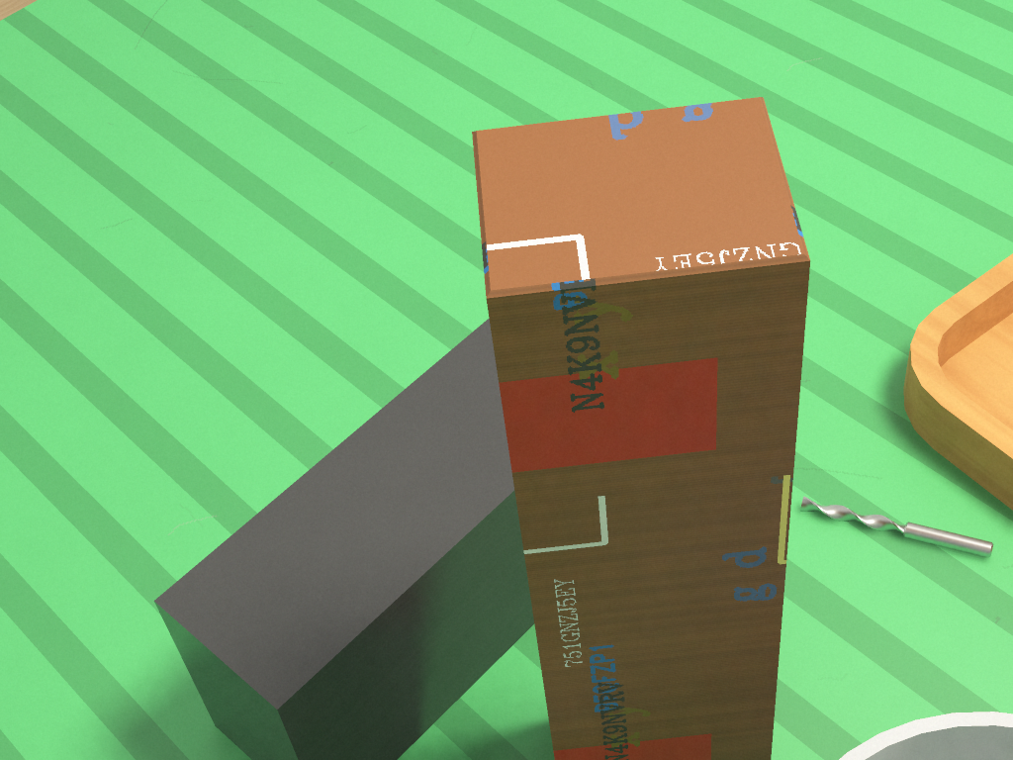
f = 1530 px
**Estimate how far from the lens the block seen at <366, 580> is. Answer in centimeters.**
37 cm

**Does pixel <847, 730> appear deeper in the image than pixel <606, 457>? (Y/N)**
Y

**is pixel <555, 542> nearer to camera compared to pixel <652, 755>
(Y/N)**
Y

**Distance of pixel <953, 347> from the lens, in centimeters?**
47 cm

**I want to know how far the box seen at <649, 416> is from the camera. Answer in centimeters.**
25 cm

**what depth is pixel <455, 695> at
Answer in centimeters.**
41 cm

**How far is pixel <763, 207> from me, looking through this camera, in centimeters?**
24 cm

